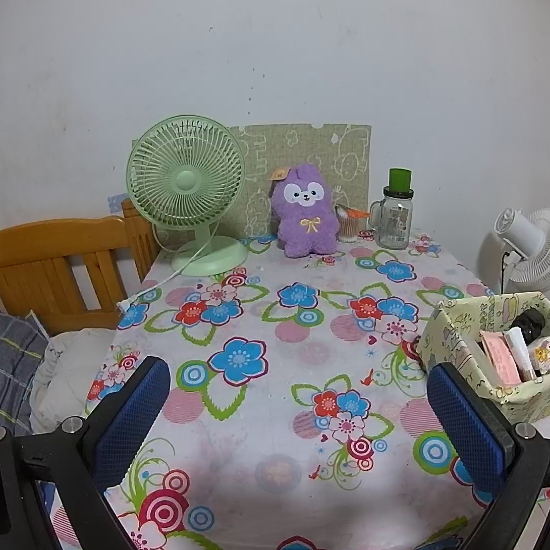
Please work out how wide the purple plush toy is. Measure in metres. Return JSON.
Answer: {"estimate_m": 0.124}
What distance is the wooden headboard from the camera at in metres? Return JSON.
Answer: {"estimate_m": 0.703}
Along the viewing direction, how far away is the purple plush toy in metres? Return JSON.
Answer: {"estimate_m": 0.678}
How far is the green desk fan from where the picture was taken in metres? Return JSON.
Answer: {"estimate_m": 0.486}
